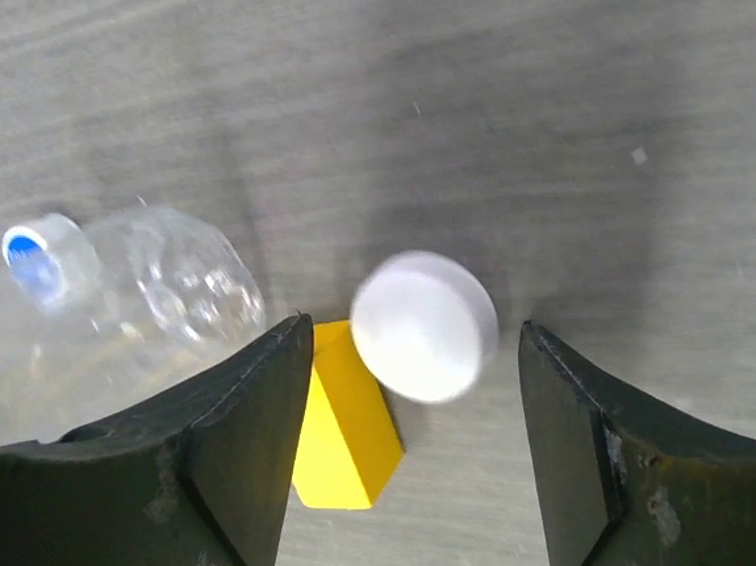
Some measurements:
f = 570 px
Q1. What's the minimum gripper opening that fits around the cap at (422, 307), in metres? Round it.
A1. roughly 0.04 m

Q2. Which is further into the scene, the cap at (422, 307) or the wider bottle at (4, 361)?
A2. the wider bottle

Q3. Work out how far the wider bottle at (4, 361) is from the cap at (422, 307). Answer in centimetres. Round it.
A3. roughly 22 cm

